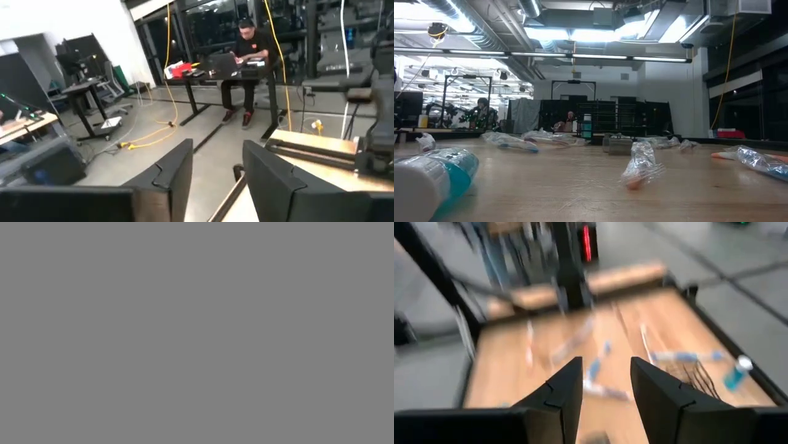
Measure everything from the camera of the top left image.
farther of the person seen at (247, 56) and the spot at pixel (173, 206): the person seen at (247, 56)
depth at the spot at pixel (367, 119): 7 feet
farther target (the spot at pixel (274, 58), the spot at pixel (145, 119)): the spot at pixel (145, 119)
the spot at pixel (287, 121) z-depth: 8 feet
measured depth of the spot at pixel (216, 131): 9 feet
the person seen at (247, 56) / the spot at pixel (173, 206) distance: 9 feet
